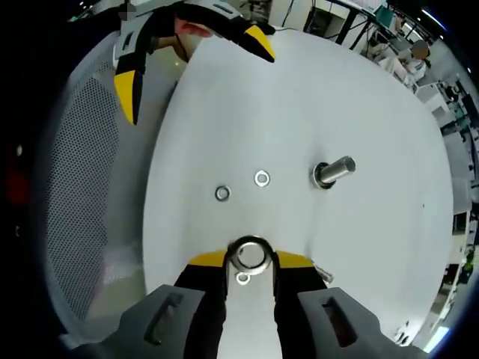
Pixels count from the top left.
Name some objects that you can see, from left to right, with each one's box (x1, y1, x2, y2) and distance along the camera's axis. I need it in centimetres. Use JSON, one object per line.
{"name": "small metal nut", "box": [215, 185, 231, 202], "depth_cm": 18.9}
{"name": "small metal nut", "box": [235, 272, 251, 286], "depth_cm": 17.1}
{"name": "metal bolt", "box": [312, 156, 356, 188], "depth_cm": 17.0}

